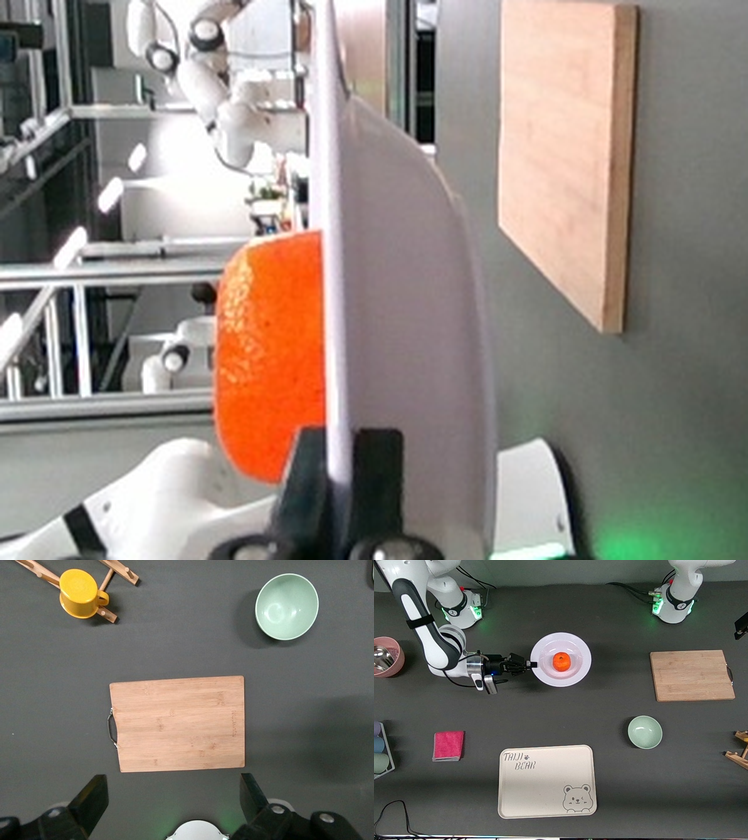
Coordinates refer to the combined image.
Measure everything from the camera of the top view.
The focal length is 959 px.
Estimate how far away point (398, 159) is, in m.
0.197
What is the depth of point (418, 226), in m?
0.190
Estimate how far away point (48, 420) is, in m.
1.453
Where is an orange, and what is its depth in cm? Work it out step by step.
Location: (265, 356)
Edges: (269, 238), (269, 482)
Apparent span = 482 - 238 = 244 px
Real span: about 5.5 cm
Distance from the camera = focal length * real span / apparent span = 959 * 5.5 / 244 = 21.6 cm
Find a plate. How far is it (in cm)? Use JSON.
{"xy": [411, 208], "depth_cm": 19.2}
